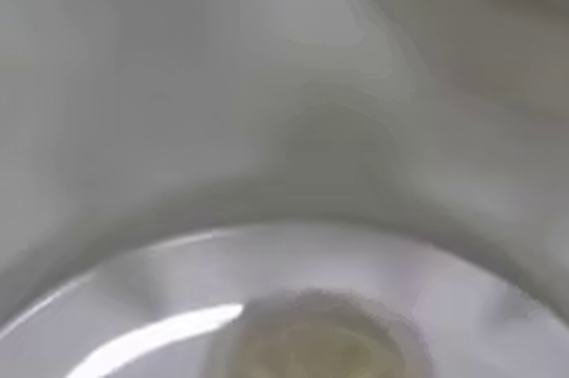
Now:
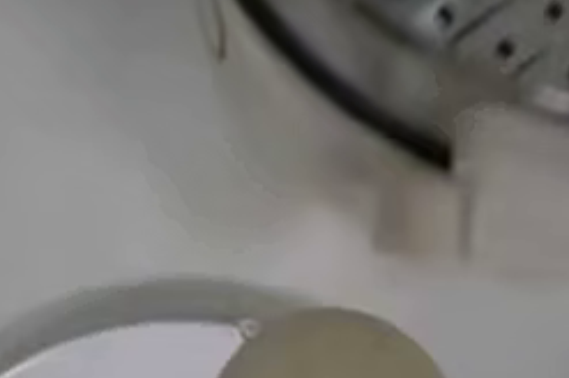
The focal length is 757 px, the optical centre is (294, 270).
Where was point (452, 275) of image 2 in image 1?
out of view
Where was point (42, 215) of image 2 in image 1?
[93, 94]
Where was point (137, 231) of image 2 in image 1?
[214, 112]
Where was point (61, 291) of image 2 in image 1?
[120, 190]
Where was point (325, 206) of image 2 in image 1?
[455, 77]
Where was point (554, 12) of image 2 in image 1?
out of view
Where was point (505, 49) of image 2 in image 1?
out of view
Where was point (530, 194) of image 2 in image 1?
out of view
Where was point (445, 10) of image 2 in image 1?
out of view
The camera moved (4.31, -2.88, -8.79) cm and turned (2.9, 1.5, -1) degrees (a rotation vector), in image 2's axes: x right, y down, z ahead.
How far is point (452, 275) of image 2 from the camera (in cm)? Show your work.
Same point in image 1: out of view, so can't triangulate
Depth ≈ 41.0 cm
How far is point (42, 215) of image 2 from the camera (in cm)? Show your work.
Same point in image 1: (93, 94)
Lens distortion: small
Without the rotation = (93, 94) rotated by (-2.9, -1.5, 1) degrees = (77, 129)
Shift in y = 129 - 215 = -86 px
Pixels from centre = 129 - 270 = -141 px
Depth = (focal length * move down - pixels from centre * move ahead) / shift = (757 * (-2.88) - (-141) * (-8.79)) / (-86) = (-2180.16 - 1239.39) / (-86) = -3419.55 / (-86) = 39.8 cm
